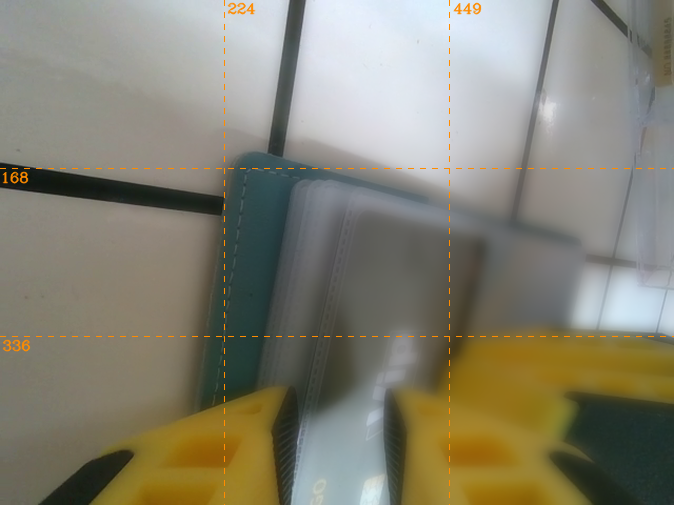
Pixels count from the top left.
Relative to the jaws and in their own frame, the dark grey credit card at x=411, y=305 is 0.02 m right, 0.01 m up and 0.02 m forward.
